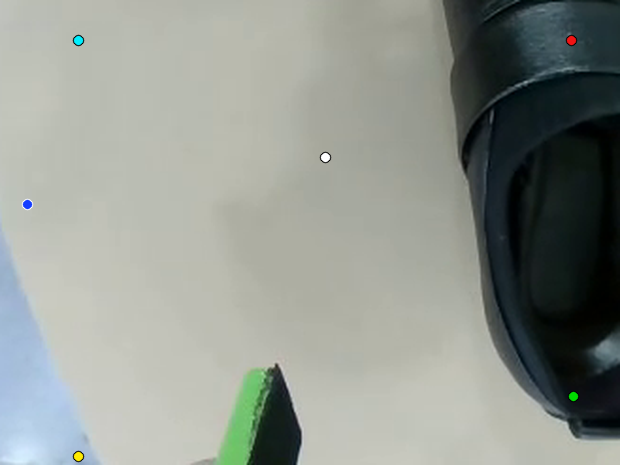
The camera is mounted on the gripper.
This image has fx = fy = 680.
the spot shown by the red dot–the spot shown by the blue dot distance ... 0.252 m
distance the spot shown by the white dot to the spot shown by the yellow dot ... 1.659 m
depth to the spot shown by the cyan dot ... 0.269 m
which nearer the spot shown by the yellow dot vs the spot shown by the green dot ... the spot shown by the green dot
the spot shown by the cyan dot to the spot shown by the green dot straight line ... 0.235 m
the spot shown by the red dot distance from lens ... 0.162 m
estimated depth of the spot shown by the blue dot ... 0.307 m
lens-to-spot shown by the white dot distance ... 0.272 m
